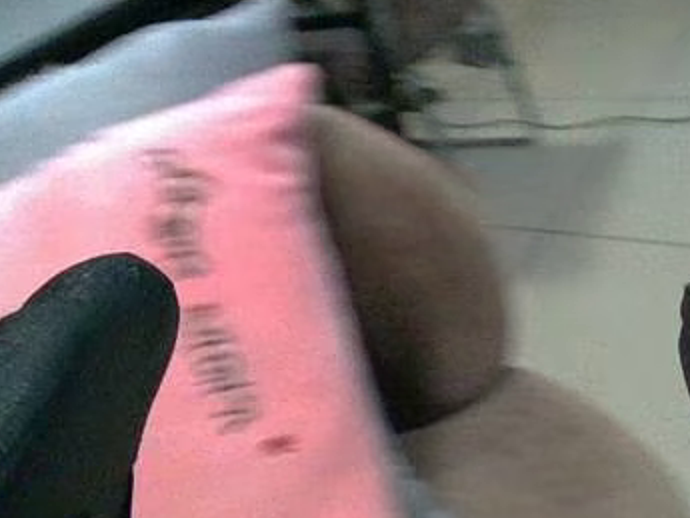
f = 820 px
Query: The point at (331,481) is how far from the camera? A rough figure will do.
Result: 38 centimetres
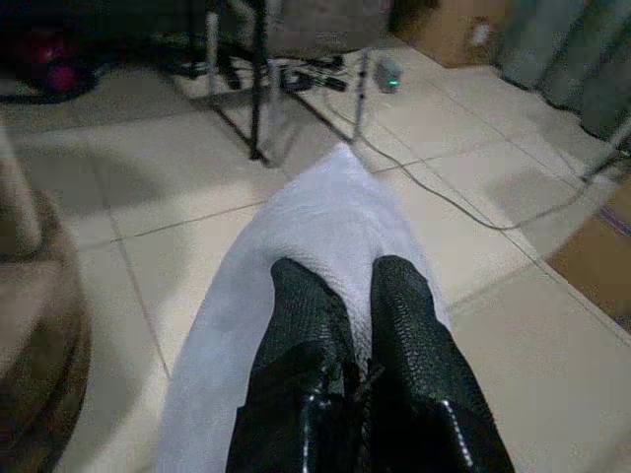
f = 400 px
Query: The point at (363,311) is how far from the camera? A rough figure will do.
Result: 7 centimetres
